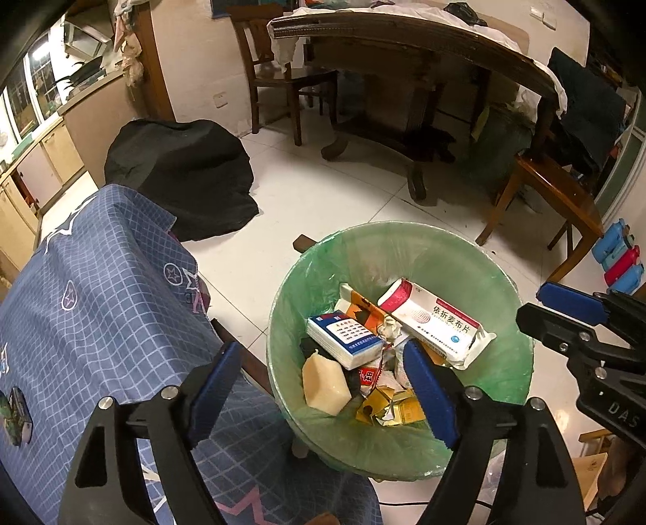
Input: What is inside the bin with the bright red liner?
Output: The bin's liner is green, not red, and it holds boxes, wrappers and a pale yellow block.
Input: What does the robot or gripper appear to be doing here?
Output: It seems to be handling rubbish at a lined bin, either dropping items in or picking them out.
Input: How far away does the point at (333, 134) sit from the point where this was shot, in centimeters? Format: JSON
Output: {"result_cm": 135.1}
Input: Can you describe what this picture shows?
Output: Black gripper arms with blue pads reach toward a green-lined bin of boxes and wrappers on a white tiled floor, with a checked blue cloth on the left and a dark wooden table and chairs behind.
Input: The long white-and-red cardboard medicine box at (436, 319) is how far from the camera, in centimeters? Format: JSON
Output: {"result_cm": 26.4}
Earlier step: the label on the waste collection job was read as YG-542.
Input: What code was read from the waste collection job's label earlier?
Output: The code read earlier was YG-542.
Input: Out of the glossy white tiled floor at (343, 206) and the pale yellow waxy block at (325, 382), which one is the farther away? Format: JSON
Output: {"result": "glossy white tiled floor"}
